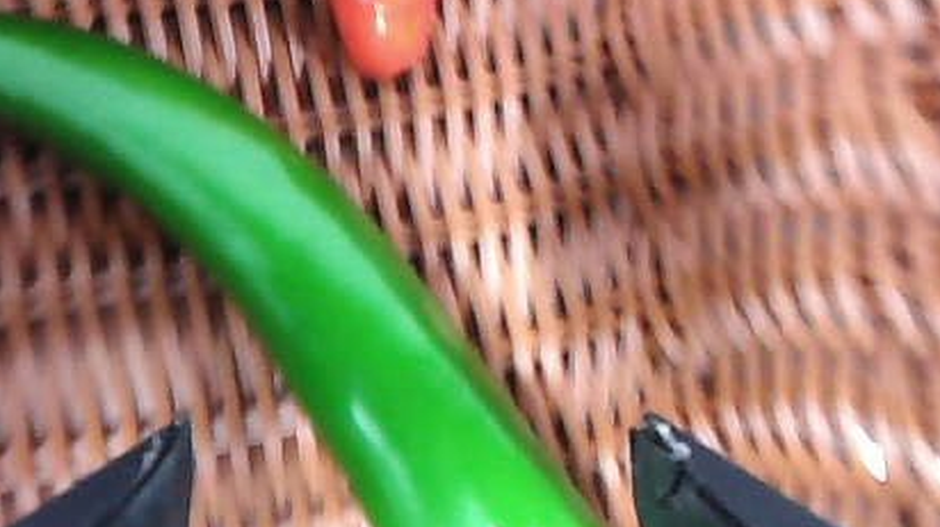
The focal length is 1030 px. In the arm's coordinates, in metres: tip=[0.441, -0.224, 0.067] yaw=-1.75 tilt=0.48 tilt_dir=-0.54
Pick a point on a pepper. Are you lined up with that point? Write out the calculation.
Pepper: at (334, 357)
Where the gripper would land: (406, 446)
Offset right in the image: about -0.009 m
Offset up in the image: about 0.012 m
Image right, in the arm's axes = (cos(yaw), sin(yaw)) = (cos(-1.75), sin(-1.75)) = (-0.178, -0.984)
Image up, in the arm's axes = (-sin(yaw), cos(yaw)) = (0.984, -0.178)
Move = offset right * image right + offset up * image up = -0.009 * (-0.178, -0.984) + 0.012 * (0.984, -0.178) = (0.013, 0.007) m
Target = tip + move = (0.441, -0.224) + (0.013, 0.007) = (0.454, -0.217) m
Length of the move = sqrt(0.013^2 + 0.007^2) = 0.015 m
Lined up (within 0.02 m)? 0.015 < 0.02, so yes
